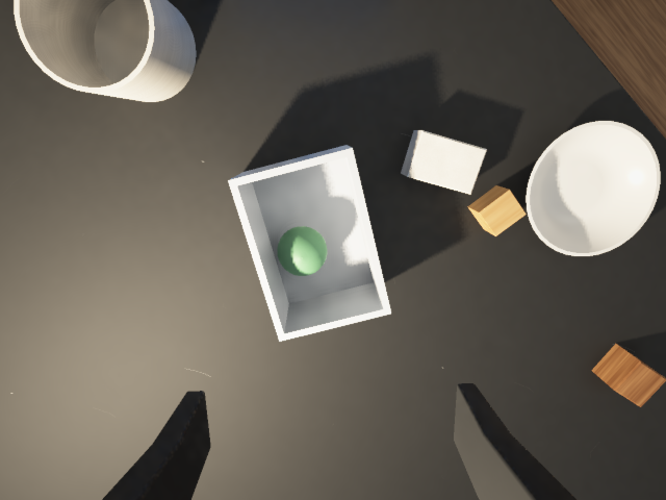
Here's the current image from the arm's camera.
hand lateral shift for the block at pixel x=442, y=161: 0.092 m to the right
finger alignment to the mug at pixel x=109, y=45: 0.171 m to the left; 0.159 m up
sideways offset of the block at pixel x=496, y=209 from fingertips: 0.142 m to the right
gripper lateral delta to the ball at pixel x=302, y=251: 0.021 m to the left
lateral correction for the bowl at pixel x=593, y=189: 0.238 m to the right
the bin at pixel x=340, y=229 offset from gripper (L/R): 0.012 m to the right
